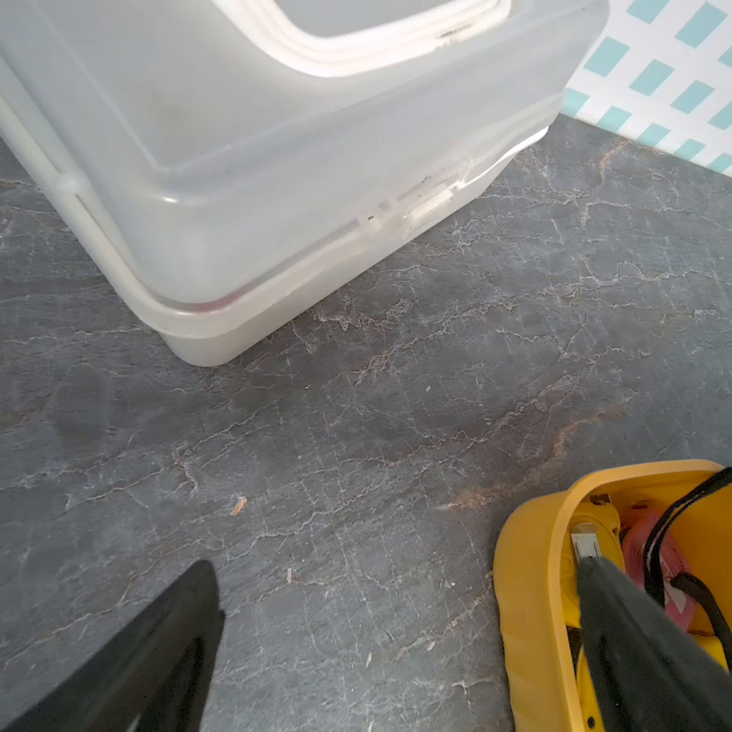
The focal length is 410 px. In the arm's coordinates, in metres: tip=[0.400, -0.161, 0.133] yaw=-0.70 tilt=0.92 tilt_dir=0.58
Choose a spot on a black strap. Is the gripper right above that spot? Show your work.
Black strap: pixel (687, 583)
Spot straight below the gripper: (306, 562)
Gap right in the image ≈ 0.224 m
Gap up in the image ≈ -0.014 m
Image right, in the arm's axes = (cos(yaw), sin(yaw)) = (cos(-0.70), sin(-0.70)) = (0.765, -0.644)
Image up, in the arm's axes = (-sin(yaw), cos(yaw)) = (0.644, 0.765)
Move = gap right * image right + gap up * image up = 0.224 * (0.765, -0.644) + (-0.014) * (0.644, 0.765) = (0.162, -0.155) m
New position = tip + move = (0.400, -0.161) + (0.162, -0.155) = (0.562, -0.316) m
Length of the move = sqrt(0.162^2 + (-0.155)^2) = 0.224 m
Lined up (within 0.02 m)? 0.224 >= 0.02, so no
